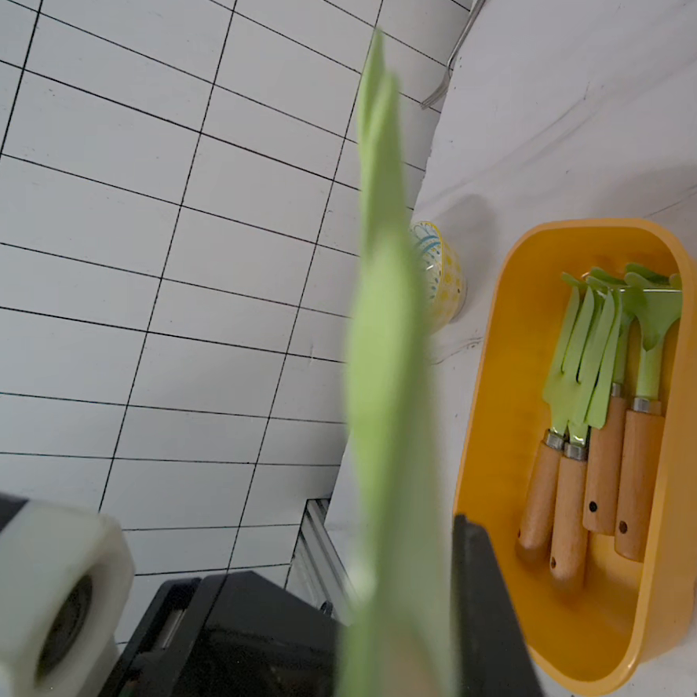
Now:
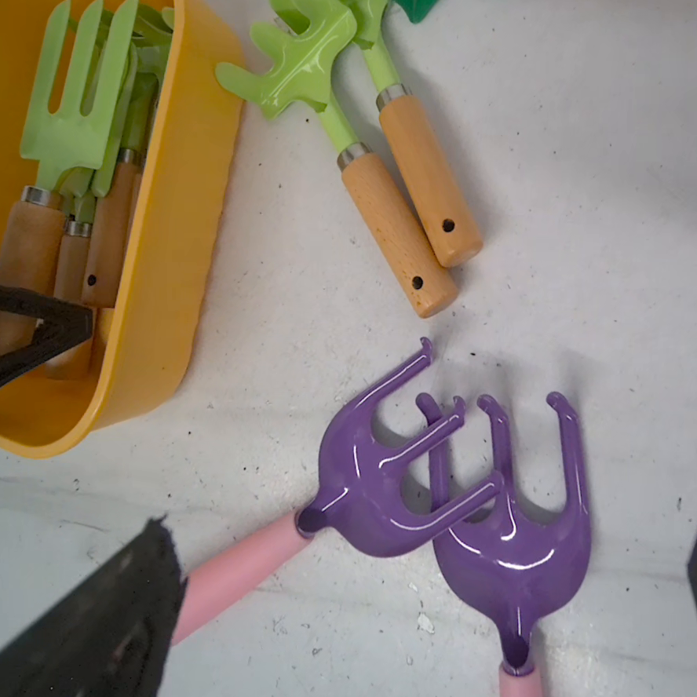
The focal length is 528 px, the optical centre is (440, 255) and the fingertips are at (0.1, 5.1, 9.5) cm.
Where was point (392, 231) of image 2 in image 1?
out of view
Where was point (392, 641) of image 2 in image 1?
out of view
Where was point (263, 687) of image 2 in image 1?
out of view
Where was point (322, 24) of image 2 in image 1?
out of view
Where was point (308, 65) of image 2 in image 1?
out of view
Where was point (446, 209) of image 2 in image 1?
out of view
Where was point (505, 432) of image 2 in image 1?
out of view
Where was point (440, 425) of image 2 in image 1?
out of view
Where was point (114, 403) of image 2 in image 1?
[642, 656]
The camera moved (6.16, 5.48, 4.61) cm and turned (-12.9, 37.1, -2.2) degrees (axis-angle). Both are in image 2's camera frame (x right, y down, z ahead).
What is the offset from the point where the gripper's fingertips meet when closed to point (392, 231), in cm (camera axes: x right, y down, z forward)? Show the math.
Same point in image 1: out of view, so can't triangulate
Depth by eye ≈ 25.2 cm
Right of the camera = (x - centre x) * depth / focal length = (392 - 440) * 25.2 / 528 = -2.3 cm
Down from the camera = (y - centre y) * depth / focal length = (231 - 255) * 25.2 / 528 = -1.1 cm
From the fingertips = (right, down, depth) - fingertips = (-2.3, -1.1, 25.2) - (0.1, 5.1, 9.5) = (-2.4, -6.2, 15.7) cm
Is that point where the fingertips would close? no
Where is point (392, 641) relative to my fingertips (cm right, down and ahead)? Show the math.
Same point in image 1: out of view, so can't triangulate
Depth by eye ≈ 25.4 cm
Right of the camera ≈ -2.3 cm
Down from the camera ≈ 17.3 cm
From the fingertips = (right, down, depth) - fingertips = (-2.3, 17.3, 25.4) - (0.1, 5.1, 9.5) = (-2.4, 12.2, 15.9) cm
Is that point where the fingertips would close? no
